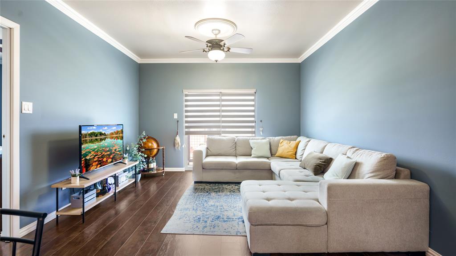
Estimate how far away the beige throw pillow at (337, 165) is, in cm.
242.6
